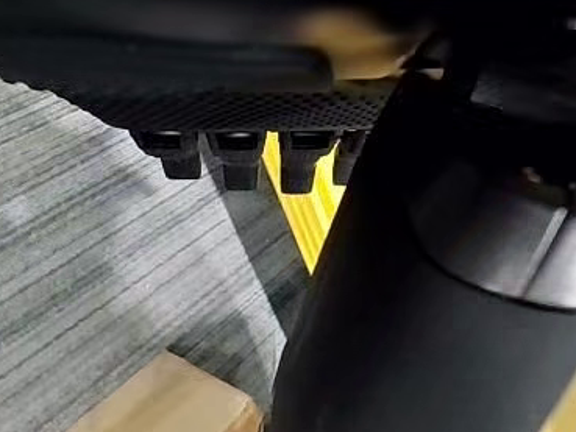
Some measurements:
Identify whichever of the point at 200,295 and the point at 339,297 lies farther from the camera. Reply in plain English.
The farther one is the point at 200,295.
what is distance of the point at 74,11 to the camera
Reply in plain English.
Close to 2.0 in.
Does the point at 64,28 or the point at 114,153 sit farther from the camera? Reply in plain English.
That's the point at 114,153.
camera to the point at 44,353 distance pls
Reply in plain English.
It's 18.5 in away.
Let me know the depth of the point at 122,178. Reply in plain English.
The point at 122,178 sits about 20.1 in away.
